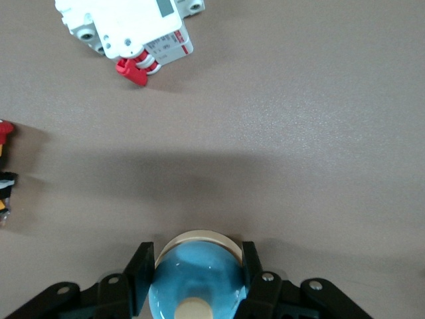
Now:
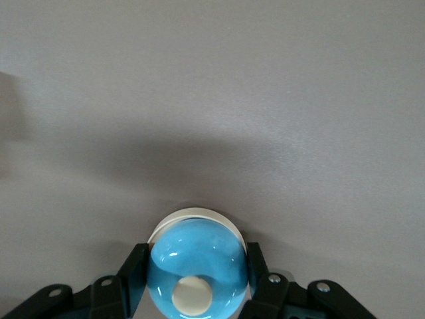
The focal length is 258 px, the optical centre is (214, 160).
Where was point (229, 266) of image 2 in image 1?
moved
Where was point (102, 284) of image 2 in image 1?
on the gripper
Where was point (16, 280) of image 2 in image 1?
[257, 165]
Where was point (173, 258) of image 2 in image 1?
moved
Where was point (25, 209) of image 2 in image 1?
[255, 88]
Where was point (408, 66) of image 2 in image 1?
out of view
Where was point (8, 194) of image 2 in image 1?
[235, 76]
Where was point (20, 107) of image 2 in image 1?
out of view
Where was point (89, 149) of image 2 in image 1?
[315, 11]
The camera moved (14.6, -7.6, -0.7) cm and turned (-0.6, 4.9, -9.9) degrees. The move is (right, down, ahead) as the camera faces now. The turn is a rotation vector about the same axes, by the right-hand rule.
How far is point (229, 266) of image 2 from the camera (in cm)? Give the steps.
Same point in image 1: it moved, so can't triangulate
Depth by eye ≈ 12.8 cm
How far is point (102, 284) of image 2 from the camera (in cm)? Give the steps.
Same point in image 1: it moves with the camera, so can't triangulate
Depth by eye ≈ 11.0 cm
